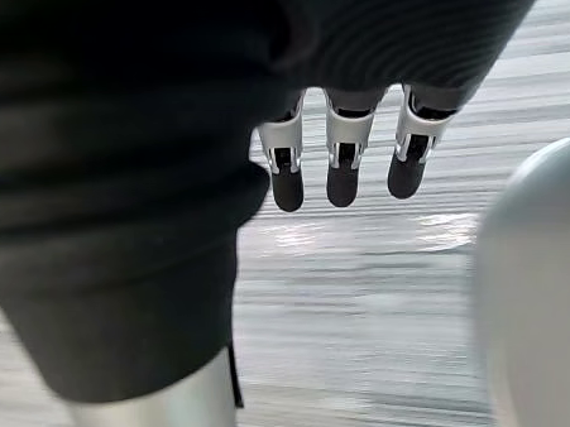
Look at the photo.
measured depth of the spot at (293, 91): 7 cm
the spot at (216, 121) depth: 5 cm
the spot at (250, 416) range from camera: 57 cm
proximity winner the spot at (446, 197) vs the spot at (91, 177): the spot at (91, 177)
